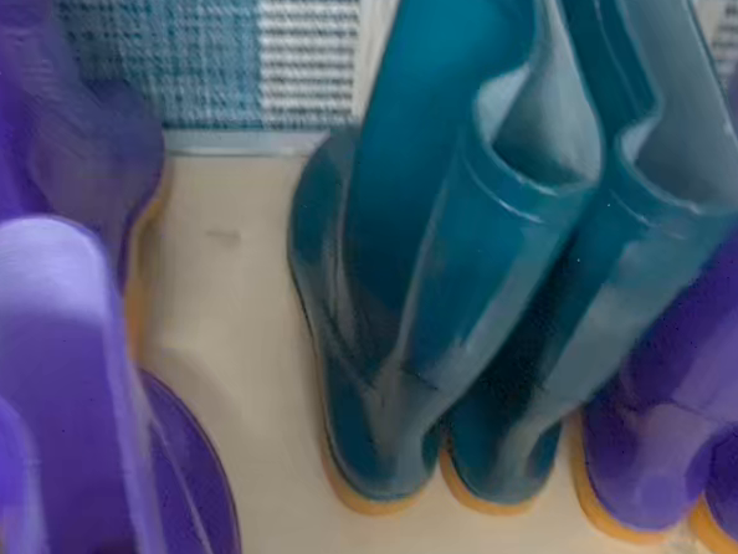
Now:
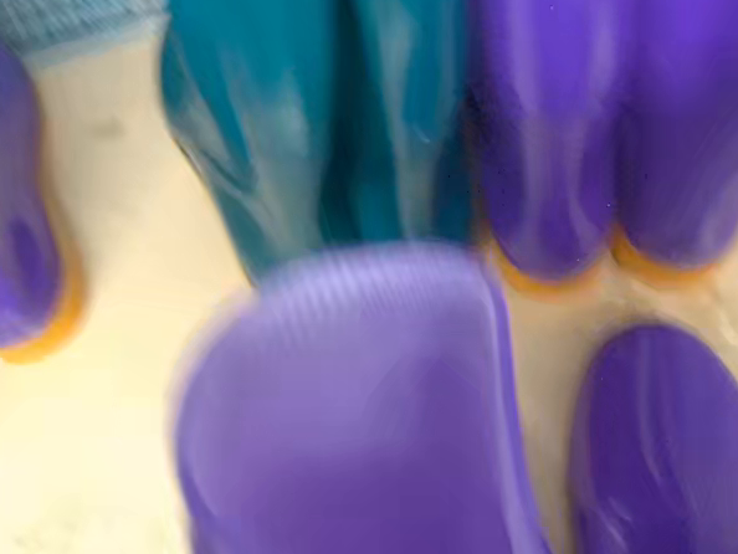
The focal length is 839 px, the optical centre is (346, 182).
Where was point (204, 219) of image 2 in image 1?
[292, 353]
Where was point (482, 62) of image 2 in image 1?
[667, 356]
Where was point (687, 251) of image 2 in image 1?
out of view
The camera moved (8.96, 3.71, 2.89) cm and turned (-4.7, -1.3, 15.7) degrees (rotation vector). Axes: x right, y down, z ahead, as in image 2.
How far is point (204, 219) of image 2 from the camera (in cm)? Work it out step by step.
In image 1: (292, 353)
Lens distortion: small, but non-square pixels can throw off triangulation
Depth by eye: about 48.3 cm
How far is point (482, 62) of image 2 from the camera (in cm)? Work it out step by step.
In image 1: (667, 356)
Lens distortion: small, but non-square pixels can throw off triangulation
Depth by eye: about 28.4 cm
